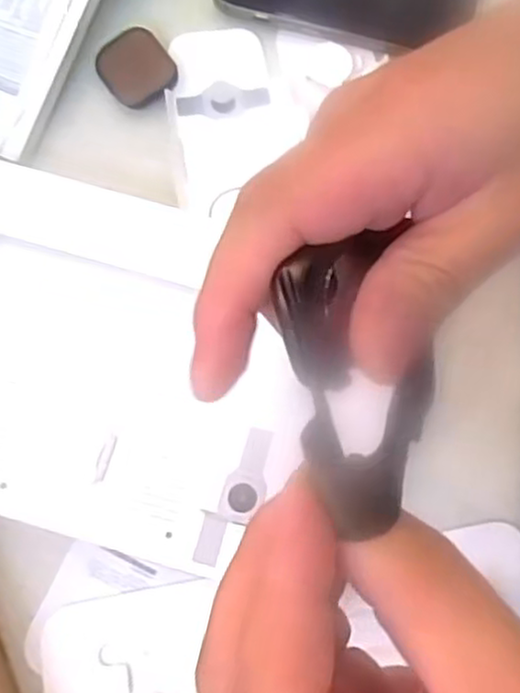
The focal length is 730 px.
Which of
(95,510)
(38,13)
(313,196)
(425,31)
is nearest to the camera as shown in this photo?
(313,196)

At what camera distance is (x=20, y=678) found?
344mm

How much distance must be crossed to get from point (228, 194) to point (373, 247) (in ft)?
0.670

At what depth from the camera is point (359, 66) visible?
0.386 meters

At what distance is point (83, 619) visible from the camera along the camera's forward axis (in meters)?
0.347

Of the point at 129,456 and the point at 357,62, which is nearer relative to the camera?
the point at 129,456

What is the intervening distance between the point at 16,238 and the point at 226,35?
0.522 feet

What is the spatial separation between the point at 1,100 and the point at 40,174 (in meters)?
0.052

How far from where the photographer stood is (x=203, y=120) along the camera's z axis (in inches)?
15.06

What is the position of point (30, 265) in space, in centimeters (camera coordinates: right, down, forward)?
(-10.9, -4.0, 35.3)

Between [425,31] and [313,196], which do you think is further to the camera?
[425,31]

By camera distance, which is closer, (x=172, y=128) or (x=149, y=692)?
(x=149, y=692)

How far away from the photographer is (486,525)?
1.139ft

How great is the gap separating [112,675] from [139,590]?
0.036 meters

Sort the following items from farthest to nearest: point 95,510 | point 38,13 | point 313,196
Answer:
1. point 38,13
2. point 95,510
3. point 313,196

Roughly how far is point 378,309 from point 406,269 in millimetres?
13

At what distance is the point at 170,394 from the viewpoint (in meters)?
0.349

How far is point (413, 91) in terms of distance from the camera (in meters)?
0.161

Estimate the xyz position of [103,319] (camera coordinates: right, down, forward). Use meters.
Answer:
(-0.074, -0.014, 0.353)

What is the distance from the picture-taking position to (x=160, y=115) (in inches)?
15.04

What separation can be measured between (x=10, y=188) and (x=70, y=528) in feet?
0.533

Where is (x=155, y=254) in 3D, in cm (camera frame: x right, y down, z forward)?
(-5.0, -4.5, 35.1)

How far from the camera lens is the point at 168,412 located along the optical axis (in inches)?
13.74
